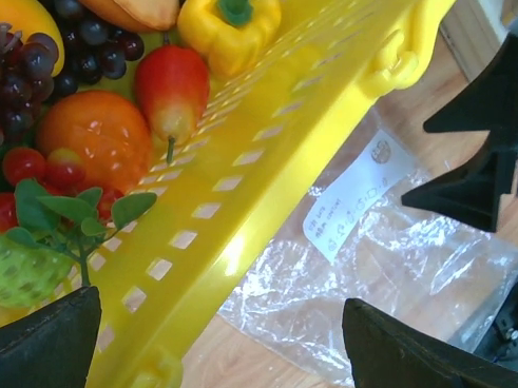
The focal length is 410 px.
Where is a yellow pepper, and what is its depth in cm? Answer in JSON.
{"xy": [230, 27], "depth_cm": 30.0}
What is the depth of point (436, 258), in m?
0.491
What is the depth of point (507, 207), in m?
0.535
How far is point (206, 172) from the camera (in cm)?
21.0
